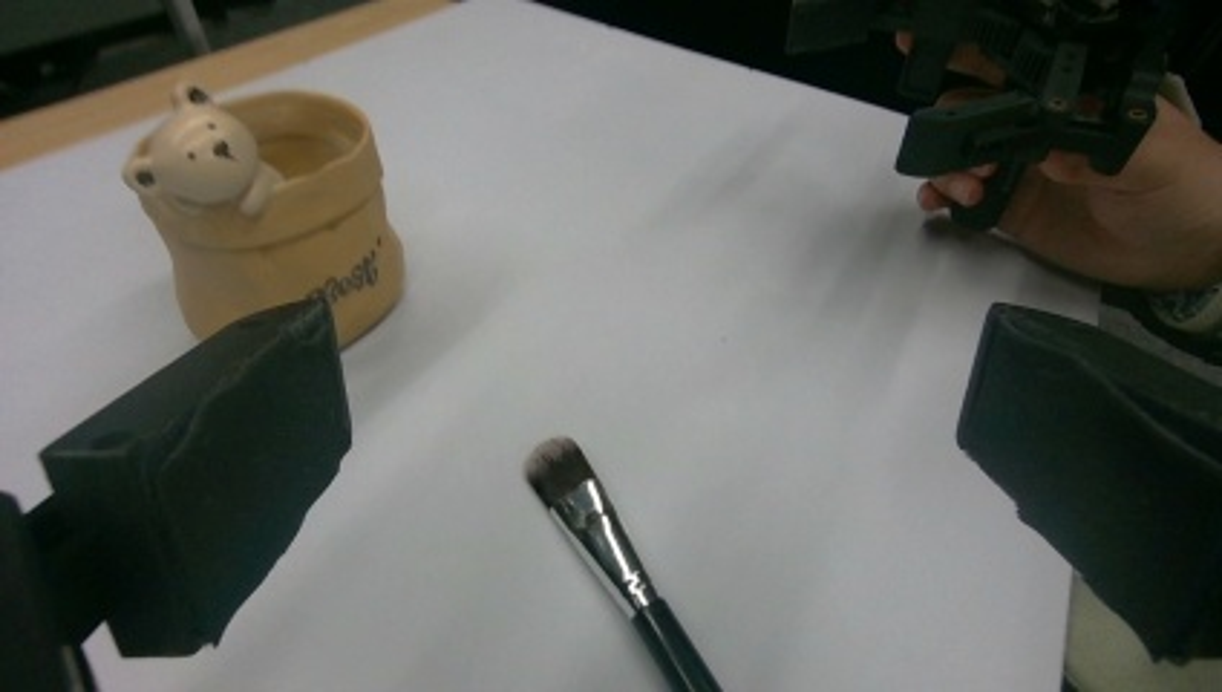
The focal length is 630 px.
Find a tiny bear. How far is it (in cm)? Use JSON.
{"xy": [197, 168], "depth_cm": 17.5}
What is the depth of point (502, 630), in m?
0.19
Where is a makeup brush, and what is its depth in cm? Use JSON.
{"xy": [563, 477], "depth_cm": 21.8}
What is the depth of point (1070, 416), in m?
0.07
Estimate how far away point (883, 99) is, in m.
0.49
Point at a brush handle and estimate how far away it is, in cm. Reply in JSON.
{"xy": [655, 624], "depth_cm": 18.3}
